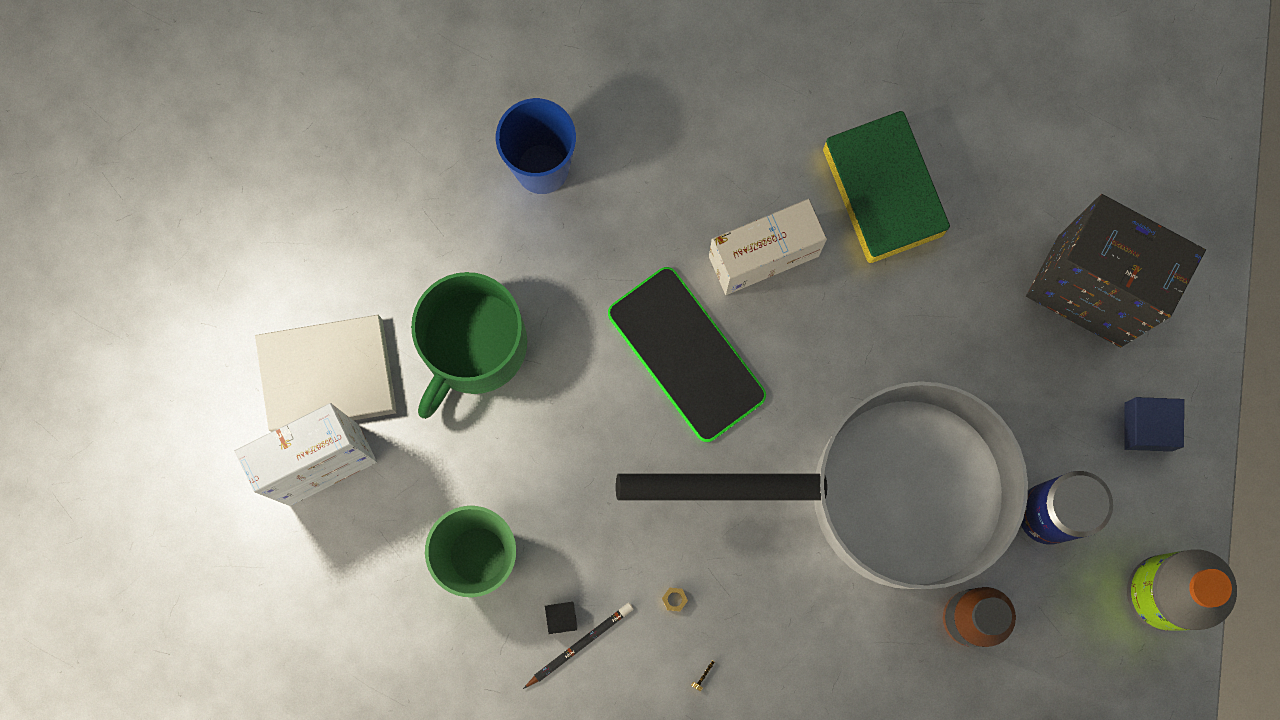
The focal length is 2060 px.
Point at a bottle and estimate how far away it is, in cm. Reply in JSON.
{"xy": [1182, 590], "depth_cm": 163.8}
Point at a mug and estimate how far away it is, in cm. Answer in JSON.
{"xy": [467, 337], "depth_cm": 178.9}
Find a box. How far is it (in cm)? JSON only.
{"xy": [306, 456], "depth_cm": 161.1}
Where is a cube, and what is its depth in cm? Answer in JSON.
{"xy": [561, 618], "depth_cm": 173.6}
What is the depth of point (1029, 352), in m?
1.792
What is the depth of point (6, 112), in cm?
182.1
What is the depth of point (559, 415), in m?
1.784
